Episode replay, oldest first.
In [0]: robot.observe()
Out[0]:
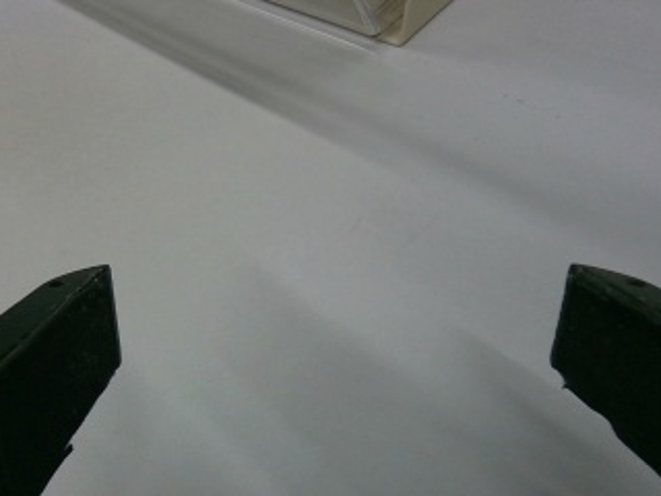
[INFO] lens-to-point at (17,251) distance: 0.161 m
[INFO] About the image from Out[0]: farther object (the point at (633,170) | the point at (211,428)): The point at (633,170)
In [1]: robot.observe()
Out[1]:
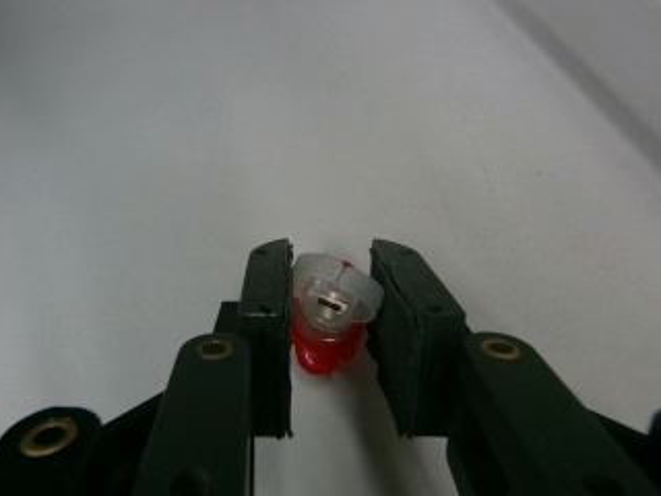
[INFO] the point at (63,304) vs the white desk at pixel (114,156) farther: The white desk at pixel (114,156)
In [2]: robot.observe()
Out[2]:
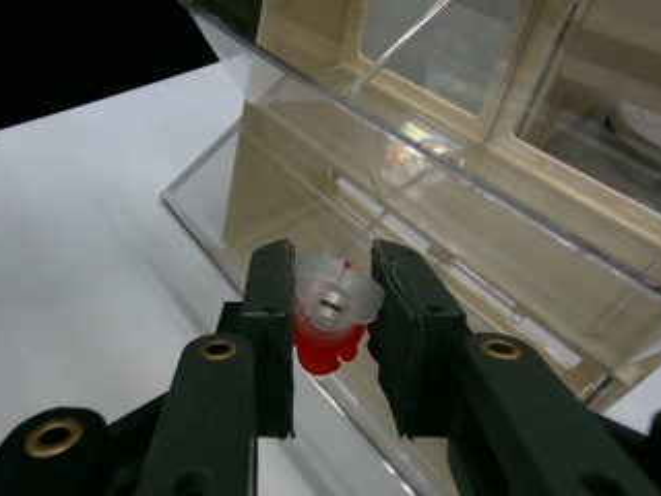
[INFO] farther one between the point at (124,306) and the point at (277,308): The point at (124,306)
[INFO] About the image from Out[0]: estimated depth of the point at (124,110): 0.200 m
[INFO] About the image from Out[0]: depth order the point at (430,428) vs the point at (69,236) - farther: The point at (69,236)
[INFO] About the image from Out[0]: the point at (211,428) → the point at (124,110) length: 0.152 m
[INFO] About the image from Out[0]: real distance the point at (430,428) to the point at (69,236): 0.142 m
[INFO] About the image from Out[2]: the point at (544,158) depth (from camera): 0.263 m
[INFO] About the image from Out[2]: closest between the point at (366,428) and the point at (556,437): The point at (556,437)
